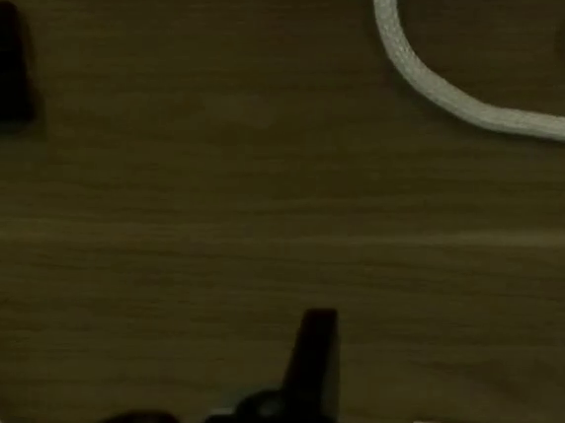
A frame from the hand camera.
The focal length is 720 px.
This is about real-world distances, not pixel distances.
From the spot at pixel (393, 24) to the spot at pixel (473, 274) it is 15.6 cm.
From the spot at pixel (223, 122) to the spot at pixel (475, 136) it is 14.8 cm.
The depth of the spot at pixel (305, 150) is 43.0 cm.
The camera is separated from the spot at pixel (276, 256) by 44.3 cm.
From where the picture was taken, the spot at pixel (473, 274) is about 43.1 cm away.
